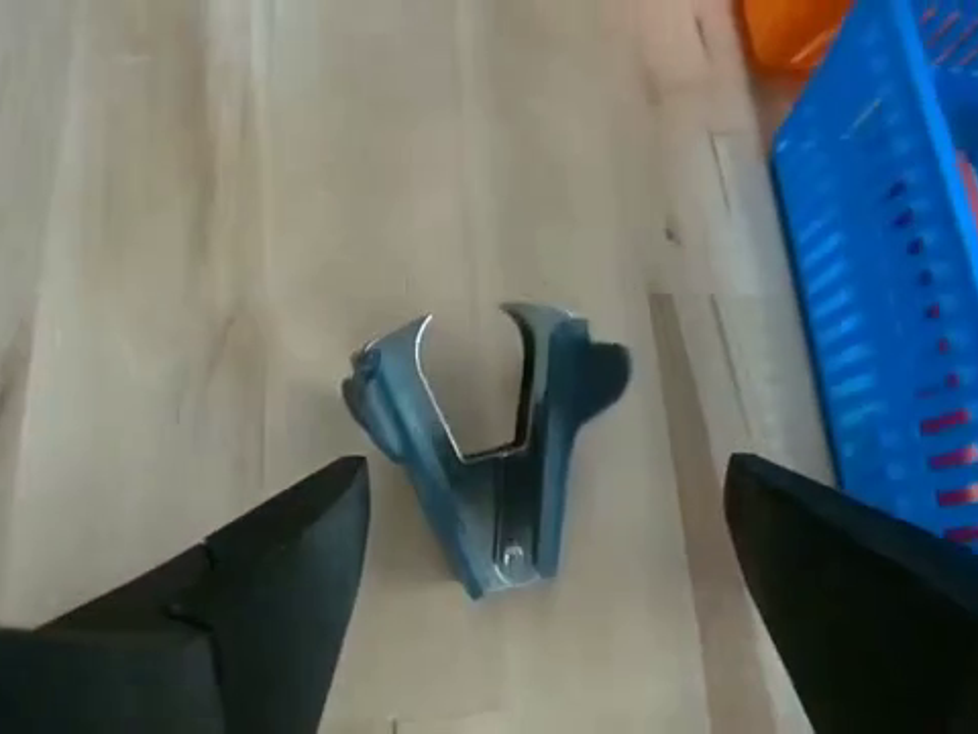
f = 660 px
Determine whether the blue basket at (944, 306) must be displaced right or left in the image frame to align with the gripper.
A: right
B: left
Answer: B
Which horizontal direction in the frame leads the grey metal stapler remover at (528, 502) to the blue basket at (944, 306)?
A: right
B: left
Answer: A
